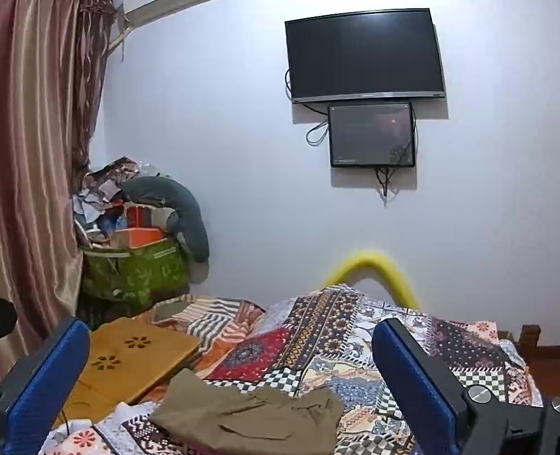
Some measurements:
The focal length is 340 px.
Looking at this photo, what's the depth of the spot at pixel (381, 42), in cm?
approximately 136.9cm
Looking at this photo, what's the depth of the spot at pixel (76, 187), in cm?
approximately 183.5cm
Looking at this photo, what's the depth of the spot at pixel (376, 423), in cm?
approximately 48.1cm
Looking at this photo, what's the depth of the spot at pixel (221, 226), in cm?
approximately 188.5cm
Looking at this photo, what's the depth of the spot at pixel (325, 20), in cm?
approximately 143.1cm
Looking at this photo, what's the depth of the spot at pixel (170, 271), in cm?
approximately 178.4cm
